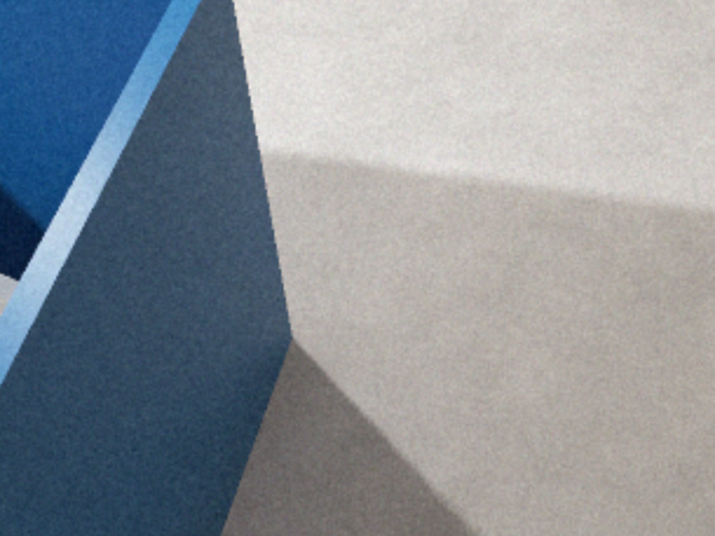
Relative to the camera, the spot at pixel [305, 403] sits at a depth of 24.6 in.
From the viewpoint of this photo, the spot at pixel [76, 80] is 21.5 in away.
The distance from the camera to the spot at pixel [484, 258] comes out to 26.8 in.
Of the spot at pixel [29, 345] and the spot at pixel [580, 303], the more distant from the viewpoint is the spot at pixel [580, 303].
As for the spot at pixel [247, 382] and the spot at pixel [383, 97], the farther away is the spot at pixel [383, 97].
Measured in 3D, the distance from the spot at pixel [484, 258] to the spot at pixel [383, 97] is 5.4 in.
